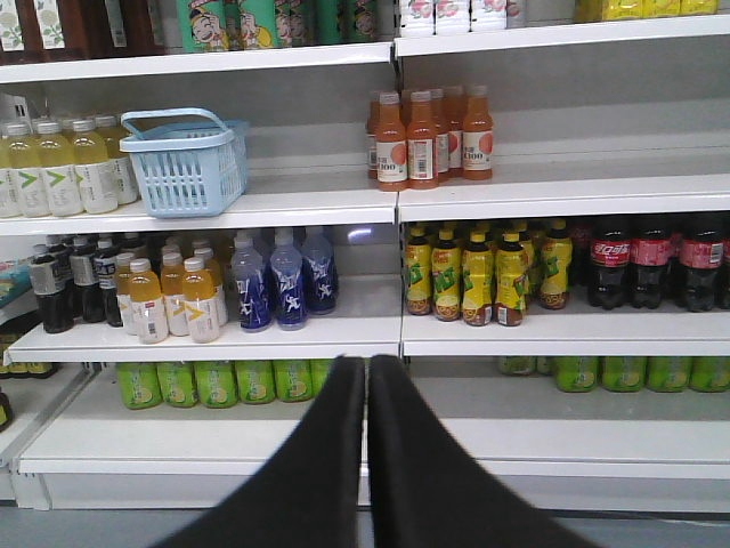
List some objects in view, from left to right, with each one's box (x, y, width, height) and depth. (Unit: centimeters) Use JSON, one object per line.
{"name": "yellow bottle", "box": [6, 123, 44, 94], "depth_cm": 112.5}
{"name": "yellow bottle", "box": [36, 121, 48, 95], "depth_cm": 112.1}
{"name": "yellow bottle", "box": [95, 115, 43, 89], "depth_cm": 117.8}
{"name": "green can", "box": [115, 362, 47, 48], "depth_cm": 141.9}
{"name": "blue basket", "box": [120, 108, 129, 110], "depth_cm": 105.4}
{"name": "yellow bottle", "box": [129, 258, 40, 86], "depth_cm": 121.4}
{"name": "green can", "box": [156, 362, 42, 46], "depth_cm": 140.7}
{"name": "green can", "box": [194, 361, 43, 48], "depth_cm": 140.2}
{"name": "blue bottle", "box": [232, 233, 39, 99], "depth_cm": 122.7}
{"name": "green can", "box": [234, 361, 42, 43], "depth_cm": 140.9}
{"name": "blue bottle", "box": [270, 229, 37, 102], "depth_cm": 122.3}
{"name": "green can", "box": [273, 360, 41, 42], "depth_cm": 140.8}
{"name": "blue bottle", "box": [302, 226, 34, 88], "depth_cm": 130.5}
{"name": "orange juice bottle", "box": [375, 92, 32, 100], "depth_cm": 114.9}
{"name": "orange juice bottle", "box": [406, 91, 32, 99], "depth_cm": 114.9}
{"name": "orange juice bottle", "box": [430, 88, 19, 95], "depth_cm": 118.7}
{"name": "orange juice bottle", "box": [462, 86, 31, 94], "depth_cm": 119.8}
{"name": "green can", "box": [553, 356, 46, 37], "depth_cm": 136.3}
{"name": "green can", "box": [647, 356, 45, 37], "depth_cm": 133.2}
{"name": "green can", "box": [689, 356, 41, 37], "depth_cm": 132.0}

